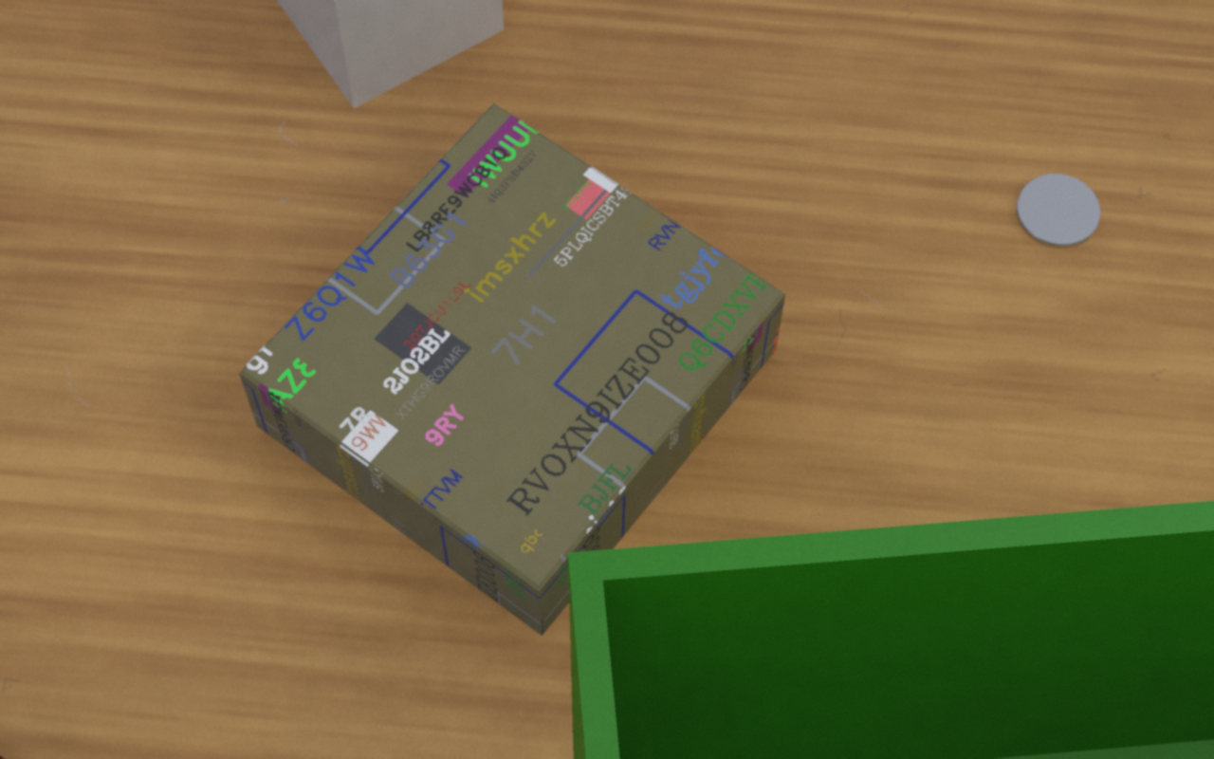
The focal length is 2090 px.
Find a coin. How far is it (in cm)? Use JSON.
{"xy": [1057, 211], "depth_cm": 47.4}
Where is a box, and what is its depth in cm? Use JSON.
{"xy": [514, 362], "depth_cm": 42.7}
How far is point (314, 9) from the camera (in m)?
0.47
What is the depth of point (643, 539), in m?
0.44
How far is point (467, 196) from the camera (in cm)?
44.5
